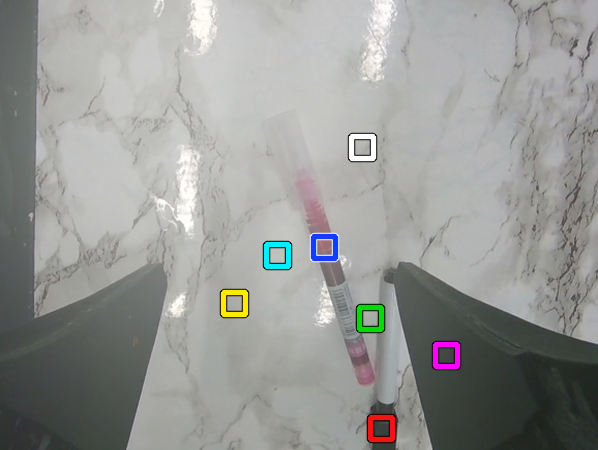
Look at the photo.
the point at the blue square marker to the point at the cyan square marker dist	2.5 cm
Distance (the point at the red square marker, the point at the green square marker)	6.0 cm
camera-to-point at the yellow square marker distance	20.5 cm
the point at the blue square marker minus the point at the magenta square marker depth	8.9 cm
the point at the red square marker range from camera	21.4 cm
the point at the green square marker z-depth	20.8 cm
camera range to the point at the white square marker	18.4 cm
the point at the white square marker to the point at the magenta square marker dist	10.8 cm
